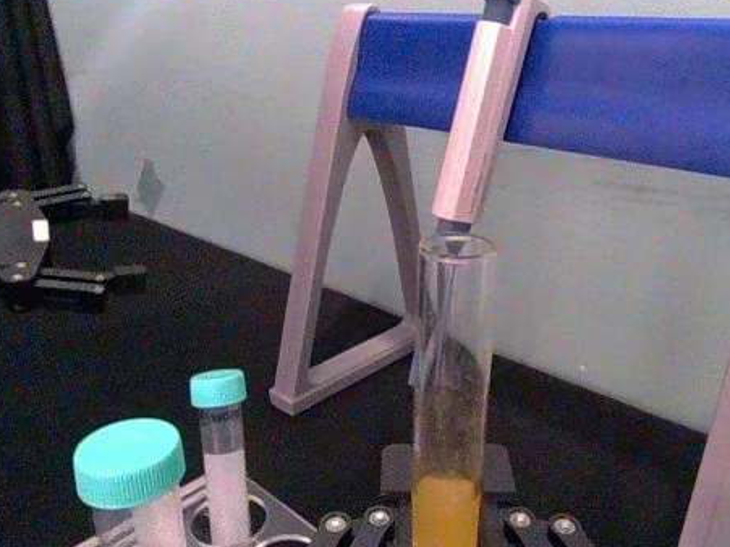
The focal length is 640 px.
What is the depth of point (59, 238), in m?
0.798
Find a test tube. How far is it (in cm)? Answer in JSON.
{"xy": [457, 262], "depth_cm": 12.0}
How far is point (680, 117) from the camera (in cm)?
28.7
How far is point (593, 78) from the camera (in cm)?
31.3
